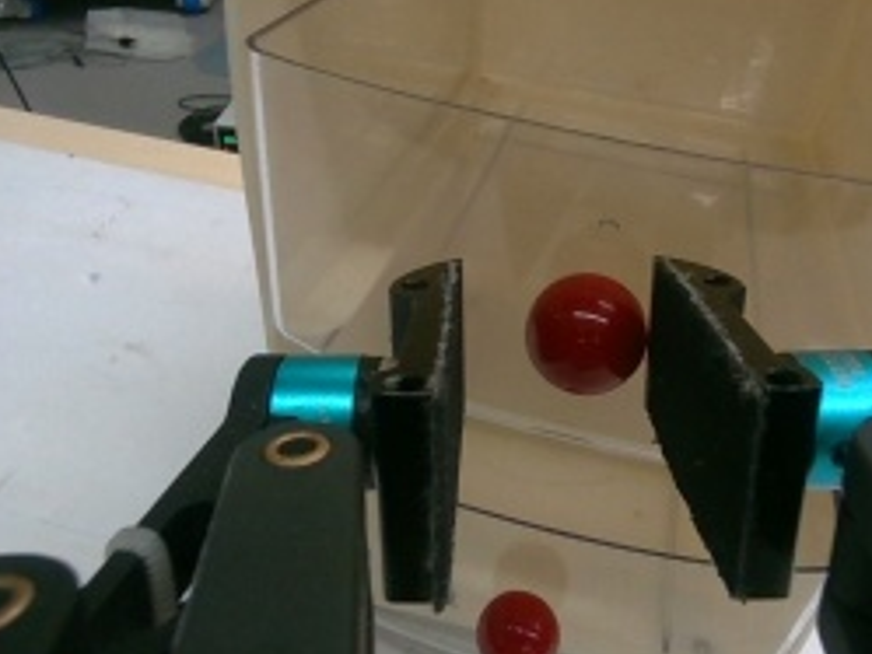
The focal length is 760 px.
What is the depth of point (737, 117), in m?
0.27
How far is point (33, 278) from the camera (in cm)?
32.5
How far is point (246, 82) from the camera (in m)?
0.13
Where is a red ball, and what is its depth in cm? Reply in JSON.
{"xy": [520, 638], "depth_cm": 15.2}
